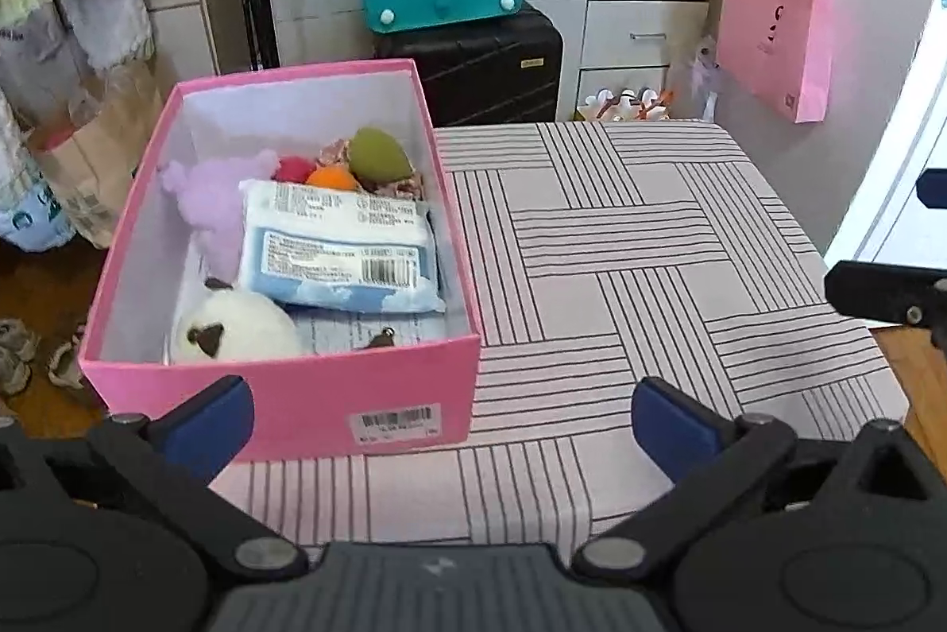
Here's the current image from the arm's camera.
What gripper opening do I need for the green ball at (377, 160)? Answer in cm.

4.3 cm

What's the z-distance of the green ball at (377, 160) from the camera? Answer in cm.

46.3 cm

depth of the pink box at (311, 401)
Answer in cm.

28.5 cm

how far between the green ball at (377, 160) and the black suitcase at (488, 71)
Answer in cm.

67.9 cm

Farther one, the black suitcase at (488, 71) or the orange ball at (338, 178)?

the black suitcase

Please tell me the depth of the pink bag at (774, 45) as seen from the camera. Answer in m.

0.969 m

